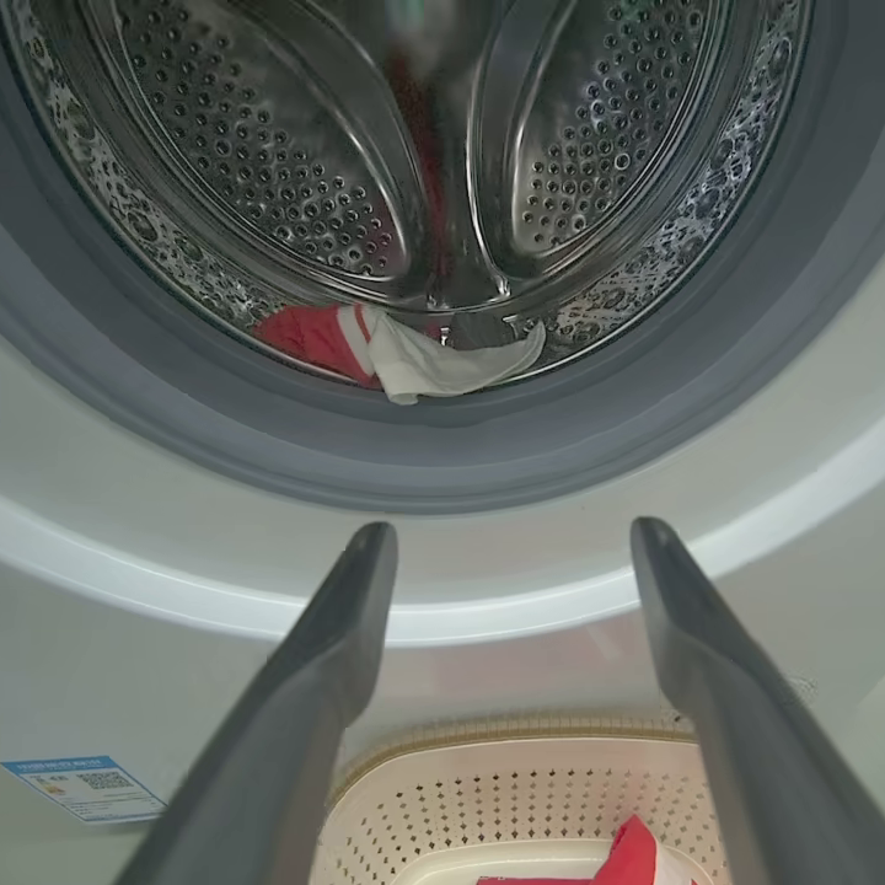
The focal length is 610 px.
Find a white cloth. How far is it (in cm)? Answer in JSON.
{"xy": [418, 366], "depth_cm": 27.5}
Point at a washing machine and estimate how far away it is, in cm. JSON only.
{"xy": [838, 219], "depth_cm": 19.1}
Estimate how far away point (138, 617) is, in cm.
25.7
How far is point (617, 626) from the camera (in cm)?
29.9
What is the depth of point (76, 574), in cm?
24.1
